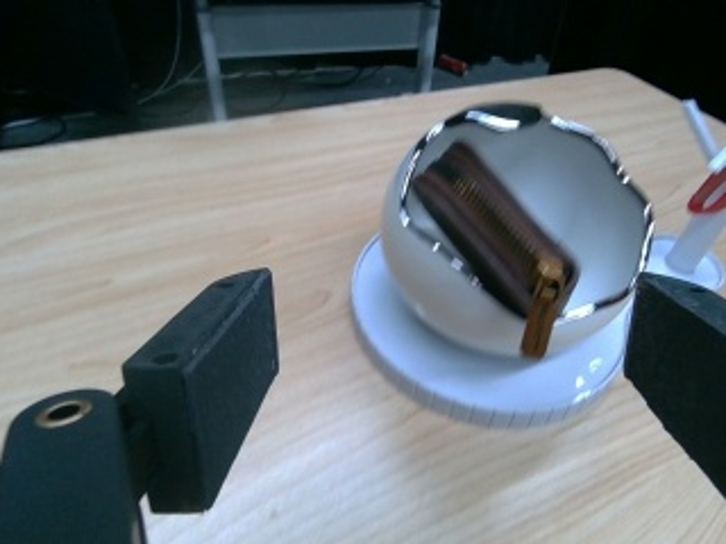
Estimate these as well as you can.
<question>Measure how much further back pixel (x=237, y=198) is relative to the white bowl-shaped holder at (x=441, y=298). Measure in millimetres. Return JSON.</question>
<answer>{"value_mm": 160}</answer>
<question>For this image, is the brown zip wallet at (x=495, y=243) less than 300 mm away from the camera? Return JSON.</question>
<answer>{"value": true}</answer>
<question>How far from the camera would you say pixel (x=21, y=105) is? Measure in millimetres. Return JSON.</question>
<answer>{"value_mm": 1815}</answer>
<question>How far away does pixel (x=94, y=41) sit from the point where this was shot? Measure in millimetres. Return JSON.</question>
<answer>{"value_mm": 1377}</answer>
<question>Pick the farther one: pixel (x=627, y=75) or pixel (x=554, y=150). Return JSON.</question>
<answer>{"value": "pixel (x=627, y=75)"}</answer>
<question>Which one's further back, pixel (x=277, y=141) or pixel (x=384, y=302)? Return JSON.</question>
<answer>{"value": "pixel (x=277, y=141)"}</answer>
